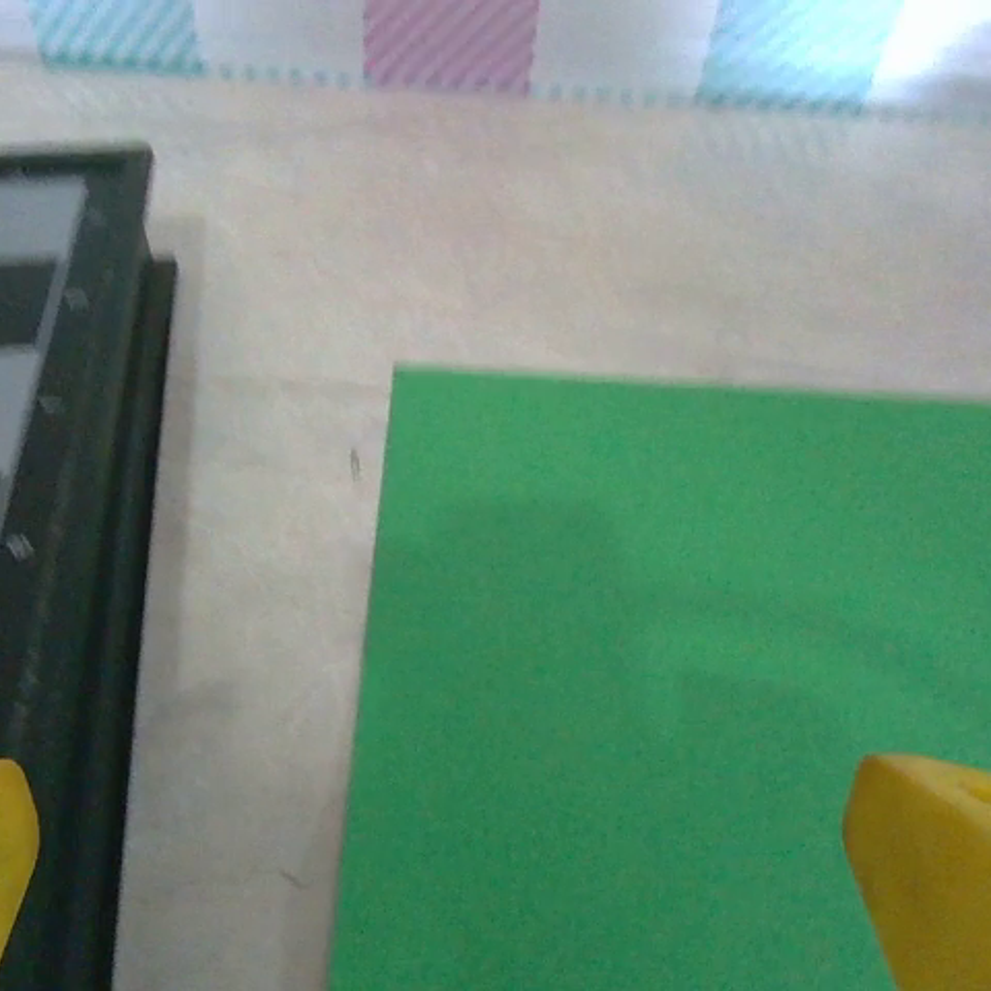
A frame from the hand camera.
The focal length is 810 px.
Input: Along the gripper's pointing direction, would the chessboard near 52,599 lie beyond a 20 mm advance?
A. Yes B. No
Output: A
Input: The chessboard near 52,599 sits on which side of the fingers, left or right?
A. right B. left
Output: B
